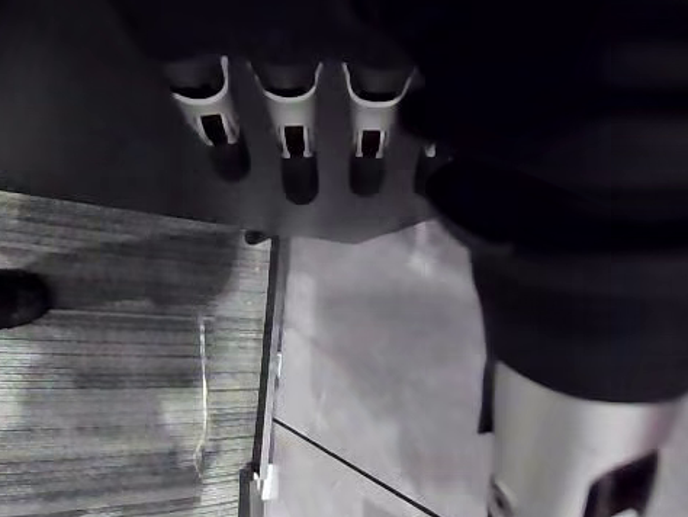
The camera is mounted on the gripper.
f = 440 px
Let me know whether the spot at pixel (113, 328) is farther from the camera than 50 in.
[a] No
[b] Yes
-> a
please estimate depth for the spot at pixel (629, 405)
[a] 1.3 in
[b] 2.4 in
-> b
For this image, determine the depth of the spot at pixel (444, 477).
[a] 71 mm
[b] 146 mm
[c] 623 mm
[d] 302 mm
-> d
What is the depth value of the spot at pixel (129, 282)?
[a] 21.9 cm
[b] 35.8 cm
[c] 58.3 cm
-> c
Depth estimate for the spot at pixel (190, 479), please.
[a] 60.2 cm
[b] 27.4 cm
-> a
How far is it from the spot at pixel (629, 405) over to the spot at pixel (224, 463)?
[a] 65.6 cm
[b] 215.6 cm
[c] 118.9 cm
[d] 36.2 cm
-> a
